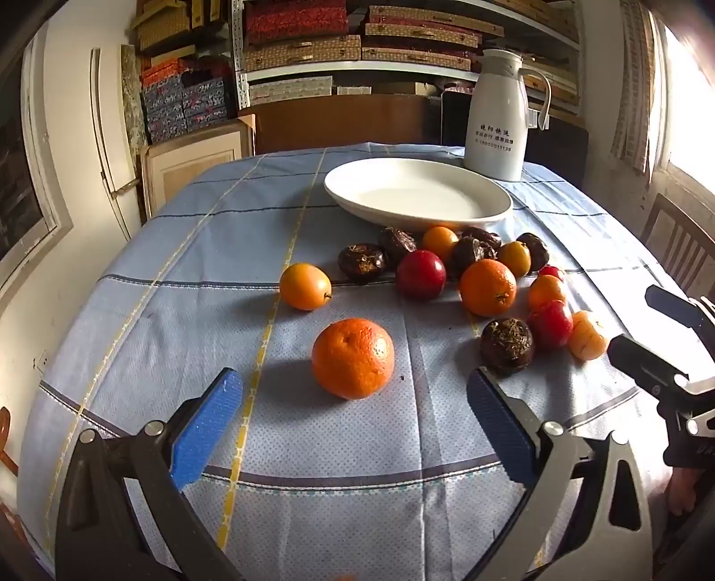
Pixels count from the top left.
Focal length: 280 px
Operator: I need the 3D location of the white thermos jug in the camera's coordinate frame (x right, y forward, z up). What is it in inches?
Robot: (11.4, 16.7, 13.2)
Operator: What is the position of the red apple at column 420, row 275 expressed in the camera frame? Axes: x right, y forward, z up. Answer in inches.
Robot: (2.0, 8.1, 0.6)
